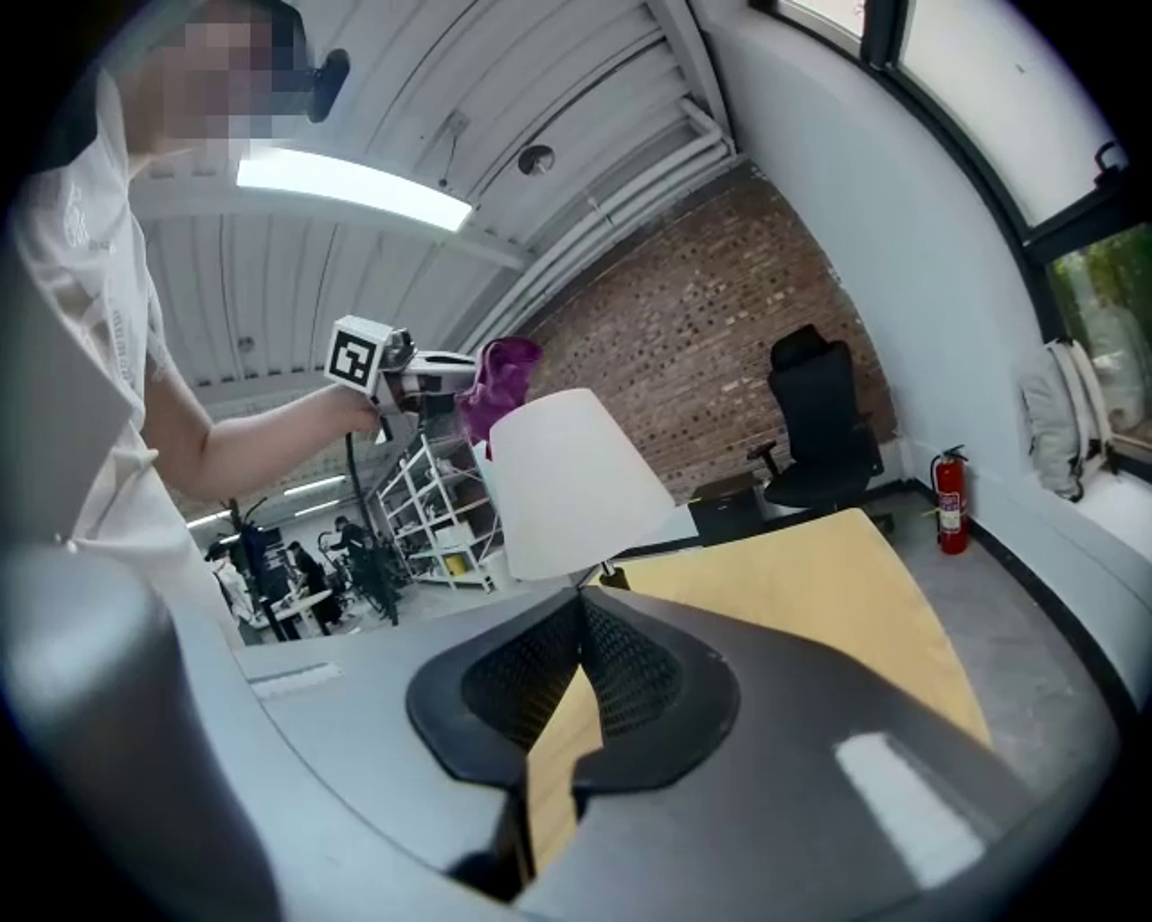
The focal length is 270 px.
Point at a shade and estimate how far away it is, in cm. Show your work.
Location: (567, 478)
Opposite edges: (531, 403), (602, 560)
Size in pixels = √((602 - 531)² + (560 - 403)²) = 172 px
True size ≈ 17.0 cm
Depth = focal length × true size / size in pixels = 270 × 17.0 / 172 = 26.7 cm
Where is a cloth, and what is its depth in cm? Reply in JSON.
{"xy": [504, 375], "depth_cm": 31.6}
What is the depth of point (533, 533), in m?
0.254
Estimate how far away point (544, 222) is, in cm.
180.5
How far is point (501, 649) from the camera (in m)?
0.065
